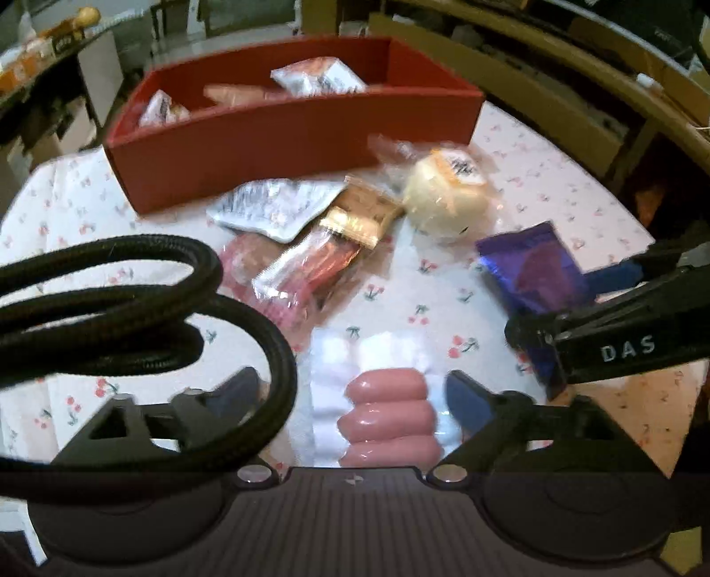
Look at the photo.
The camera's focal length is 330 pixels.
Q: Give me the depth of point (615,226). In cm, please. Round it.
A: 26cm
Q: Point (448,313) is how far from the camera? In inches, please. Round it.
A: 7in
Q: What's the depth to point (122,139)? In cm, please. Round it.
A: 16cm
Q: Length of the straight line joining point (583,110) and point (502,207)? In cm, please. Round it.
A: 28cm
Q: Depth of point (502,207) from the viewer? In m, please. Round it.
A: 0.24m
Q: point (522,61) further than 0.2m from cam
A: Yes
